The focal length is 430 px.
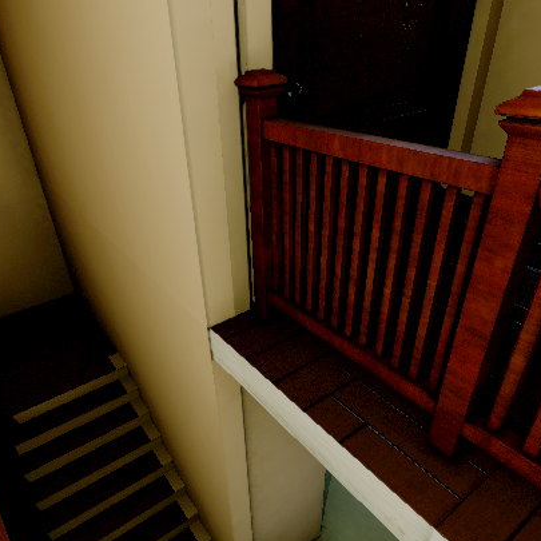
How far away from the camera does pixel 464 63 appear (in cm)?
269

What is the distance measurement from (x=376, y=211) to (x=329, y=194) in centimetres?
21

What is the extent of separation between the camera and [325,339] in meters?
1.78

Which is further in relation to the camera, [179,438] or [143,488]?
[143,488]

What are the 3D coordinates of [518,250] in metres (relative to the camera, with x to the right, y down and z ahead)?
(0.58, -0.04, 1.05)

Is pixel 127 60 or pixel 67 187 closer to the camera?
pixel 127 60

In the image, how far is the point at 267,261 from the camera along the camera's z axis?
1962 millimetres

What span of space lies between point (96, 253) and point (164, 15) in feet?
7.86

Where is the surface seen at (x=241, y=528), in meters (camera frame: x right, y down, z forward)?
(-0.22, 1.88, 2.99)

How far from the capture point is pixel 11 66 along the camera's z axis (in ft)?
12.3

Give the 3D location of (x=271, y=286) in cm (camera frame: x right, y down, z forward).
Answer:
(0, 8, 204)

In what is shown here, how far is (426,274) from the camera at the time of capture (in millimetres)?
2477

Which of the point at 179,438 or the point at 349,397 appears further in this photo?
the point at 179,438

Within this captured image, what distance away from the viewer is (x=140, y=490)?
3.66 m

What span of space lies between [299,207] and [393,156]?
492mm

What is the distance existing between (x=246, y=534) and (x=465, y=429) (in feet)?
7.94

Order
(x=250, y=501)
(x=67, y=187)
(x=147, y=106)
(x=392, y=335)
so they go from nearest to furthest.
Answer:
(x=147, y=106)
(x=392, y=335)
(x=250, y=501)
(x=67, y=187)

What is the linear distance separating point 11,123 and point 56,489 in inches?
137

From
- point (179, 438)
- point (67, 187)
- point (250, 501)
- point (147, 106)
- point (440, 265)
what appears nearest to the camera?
point (440, 265)

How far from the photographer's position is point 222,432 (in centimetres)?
244

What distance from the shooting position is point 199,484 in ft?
10.7

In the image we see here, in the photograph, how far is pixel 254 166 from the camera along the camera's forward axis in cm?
177

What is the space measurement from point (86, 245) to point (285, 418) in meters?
2.74
